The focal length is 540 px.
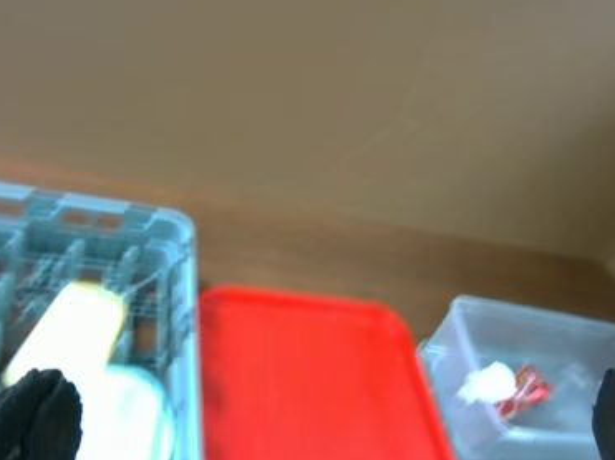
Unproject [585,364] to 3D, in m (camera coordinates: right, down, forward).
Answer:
(0.424, 0.206, 0.802)

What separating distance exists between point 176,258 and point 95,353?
16.1 cm

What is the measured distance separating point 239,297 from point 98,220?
0.189 metres

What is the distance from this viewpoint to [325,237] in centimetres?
83.2

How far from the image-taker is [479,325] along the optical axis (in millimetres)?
712

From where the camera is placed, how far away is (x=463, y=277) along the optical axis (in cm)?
88.6

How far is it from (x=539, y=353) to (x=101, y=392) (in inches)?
24.18

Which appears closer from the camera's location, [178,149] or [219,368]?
[219,368]

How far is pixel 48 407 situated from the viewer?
0.090 meters

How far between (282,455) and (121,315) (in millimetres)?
217

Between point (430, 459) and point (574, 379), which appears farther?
point (574, 379)

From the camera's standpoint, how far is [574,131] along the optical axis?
2.727 feet

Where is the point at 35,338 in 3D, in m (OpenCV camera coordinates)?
(-0.224, 0.089, 0.459)

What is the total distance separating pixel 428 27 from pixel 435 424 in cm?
49.4

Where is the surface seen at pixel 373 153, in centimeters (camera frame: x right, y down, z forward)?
(10.1, -11.7, 80.5)

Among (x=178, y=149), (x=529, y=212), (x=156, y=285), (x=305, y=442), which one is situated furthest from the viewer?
(x=529, y=212)

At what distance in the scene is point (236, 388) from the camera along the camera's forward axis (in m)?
0.588

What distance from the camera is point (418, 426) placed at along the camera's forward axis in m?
0.638

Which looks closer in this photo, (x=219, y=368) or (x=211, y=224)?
(x=219, y=368)

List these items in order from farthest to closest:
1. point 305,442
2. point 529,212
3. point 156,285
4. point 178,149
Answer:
1. point 529,212
2. point 178,149
3. point 156,285
4. point 305,442

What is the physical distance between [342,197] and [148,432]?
0.505 meters

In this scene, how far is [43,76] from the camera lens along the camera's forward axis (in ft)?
2.144

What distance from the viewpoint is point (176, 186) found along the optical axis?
0.788 meters
